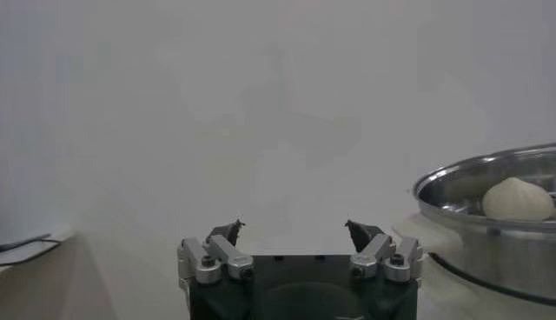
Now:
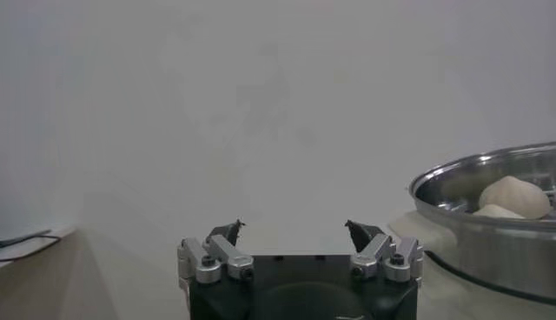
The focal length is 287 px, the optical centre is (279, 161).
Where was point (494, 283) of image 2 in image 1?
[500, 285]
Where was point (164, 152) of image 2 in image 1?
[165, 155]
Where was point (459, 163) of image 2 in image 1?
[462, 165]
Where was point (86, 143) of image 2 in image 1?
[87, 146]
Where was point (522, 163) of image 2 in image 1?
[526, 165]
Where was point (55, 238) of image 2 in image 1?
[55, 242]
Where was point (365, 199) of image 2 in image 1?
[366, 201]
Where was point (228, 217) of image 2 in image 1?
[230, 220]
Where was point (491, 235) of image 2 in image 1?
[496, 236]
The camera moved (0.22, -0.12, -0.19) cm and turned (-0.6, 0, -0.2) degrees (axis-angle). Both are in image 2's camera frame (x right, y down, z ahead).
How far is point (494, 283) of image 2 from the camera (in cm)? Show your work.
Match in image 1: (500, 285)
Lens distortion: small
With the camera's turn undone = (500, 285) rotated by (0.6, 0, 0.2) degrees = (499, 282)
Parallax in x = 499 - 494 = 5 px, too small to triangulate
Estimated depth ≈ 26.1 cm
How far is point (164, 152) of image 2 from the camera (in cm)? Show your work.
Match in image 1: (165, 155)
Lens distortion: small
With the camera's turn undone = (165, 155) rotated by (0.6, 0, 0.2) degrees = (165, 152)
Parallax in x = 165 - 164 = 1 px, too small to triangulate
Estimated depth ≈ 62.7 cm
